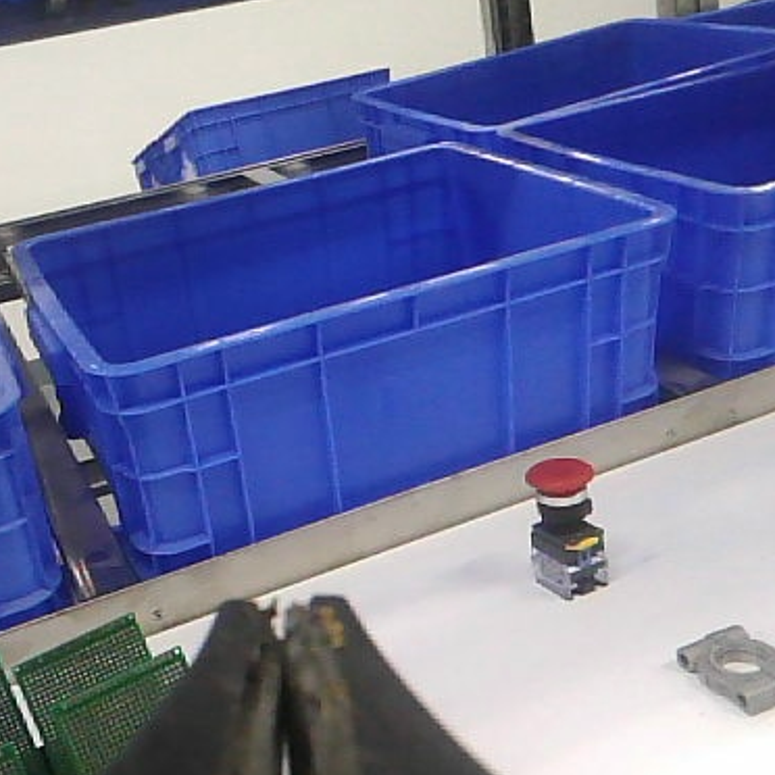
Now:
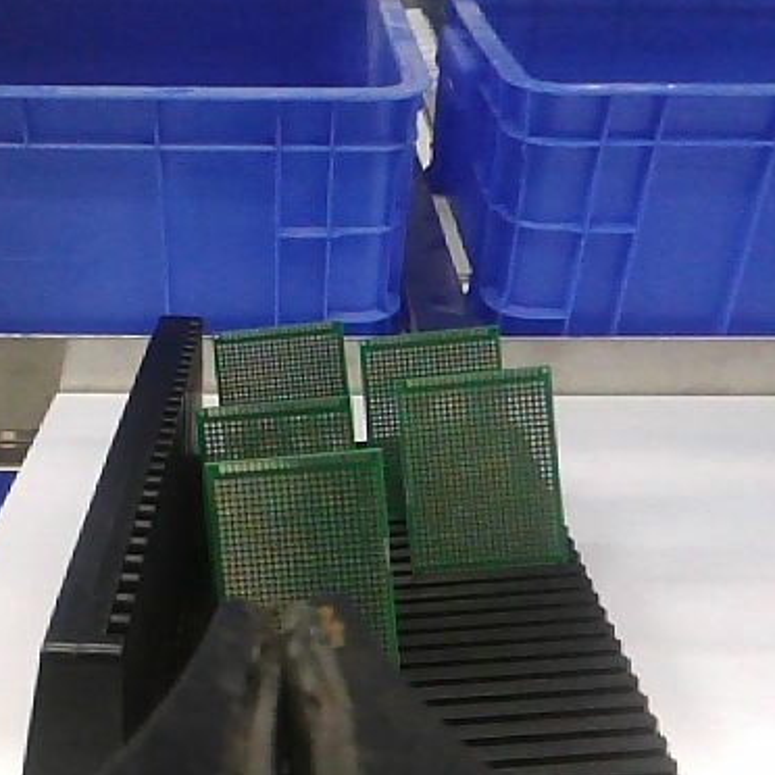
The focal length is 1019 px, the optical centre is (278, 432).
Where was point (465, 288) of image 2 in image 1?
[117, 538]
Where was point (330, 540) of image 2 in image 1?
out of view
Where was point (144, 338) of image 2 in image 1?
out of view
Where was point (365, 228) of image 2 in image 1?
[3, 526]
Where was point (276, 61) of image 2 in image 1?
out of view
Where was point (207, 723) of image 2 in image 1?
on the gripper
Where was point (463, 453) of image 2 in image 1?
hidden
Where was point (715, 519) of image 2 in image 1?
hidden
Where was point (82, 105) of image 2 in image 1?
out of view
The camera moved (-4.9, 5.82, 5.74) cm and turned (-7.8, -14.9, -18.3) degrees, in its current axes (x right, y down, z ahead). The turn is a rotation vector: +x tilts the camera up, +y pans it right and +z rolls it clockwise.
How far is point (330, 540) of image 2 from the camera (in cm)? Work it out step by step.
Match in image 1: out of view, so can't triangulate
Depth ≈ 35.0 cm
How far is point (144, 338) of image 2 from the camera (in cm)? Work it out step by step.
Match in image 1: out of view, so can't triangulate
Depth ≈ 60.4 cm
